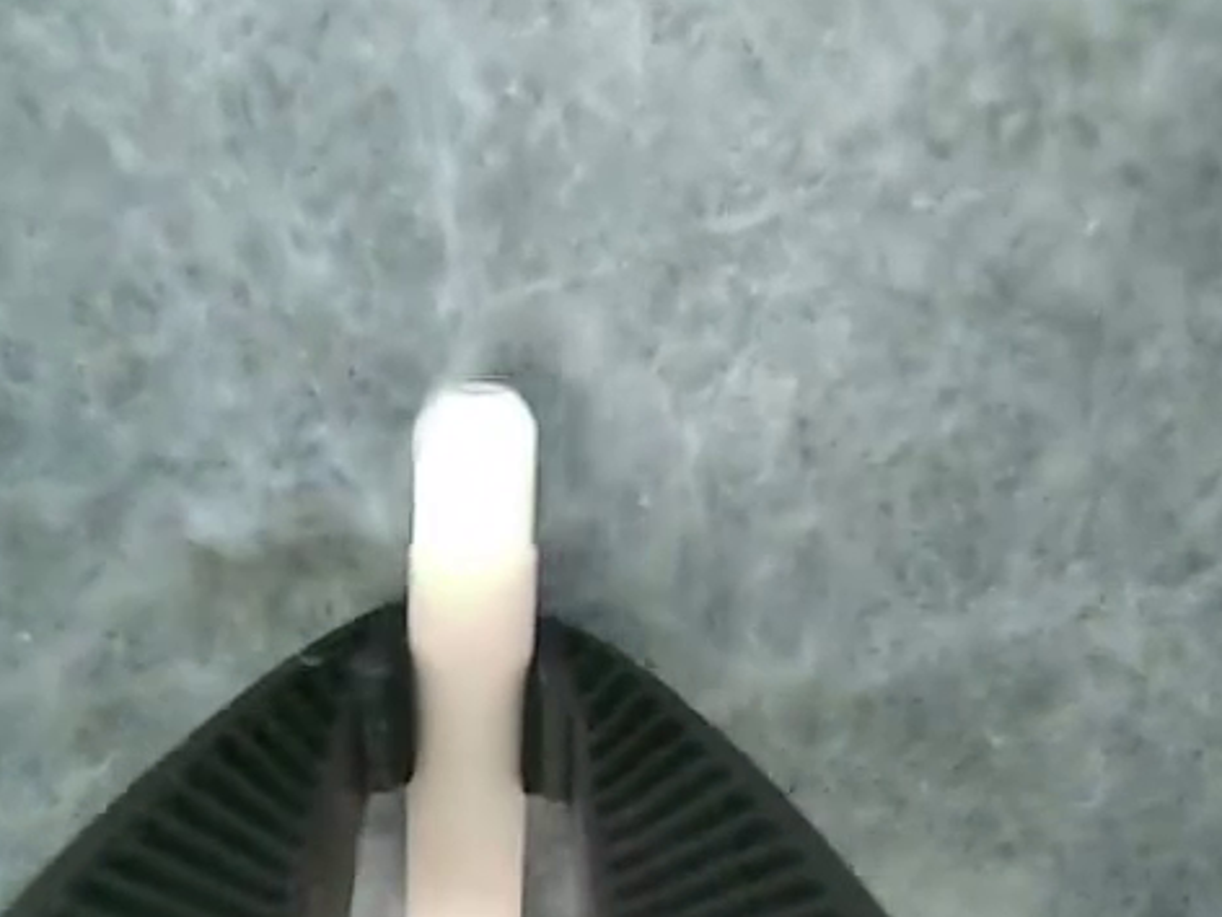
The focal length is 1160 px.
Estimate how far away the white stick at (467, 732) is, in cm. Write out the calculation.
Physical size ≈ 1.0 cm
Edge pixels: (417, 732), (518, 733)
Size in the image = sqrt((518 - 417)^2 + (733 - 732)^2) = 101 px
Depth = focal length * physical size / size in the image = 1160 * 1.0 / 101 = 11.5 cm
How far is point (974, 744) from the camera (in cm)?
12.9
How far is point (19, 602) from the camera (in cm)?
12.8
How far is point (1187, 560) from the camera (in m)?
0.12
